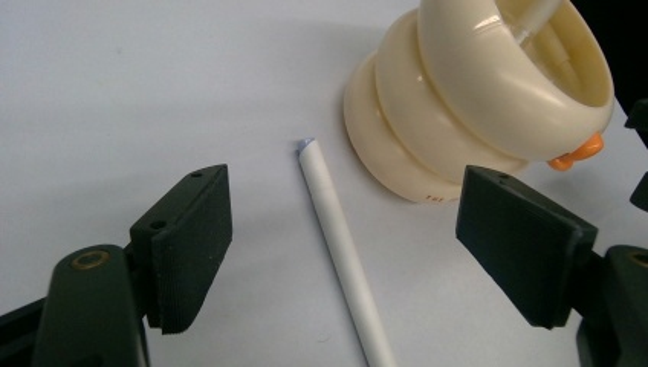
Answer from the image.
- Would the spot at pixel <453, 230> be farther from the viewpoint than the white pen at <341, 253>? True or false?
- True.
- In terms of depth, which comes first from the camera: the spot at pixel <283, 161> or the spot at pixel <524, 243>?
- The spot at pixel <524, 243>.
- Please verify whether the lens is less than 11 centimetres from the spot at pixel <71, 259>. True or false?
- True.
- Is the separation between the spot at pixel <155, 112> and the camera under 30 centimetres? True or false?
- True.
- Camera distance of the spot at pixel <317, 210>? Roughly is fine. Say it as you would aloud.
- Seventeen centimetres.
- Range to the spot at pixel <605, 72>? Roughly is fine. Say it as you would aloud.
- Fifteen centimetres.
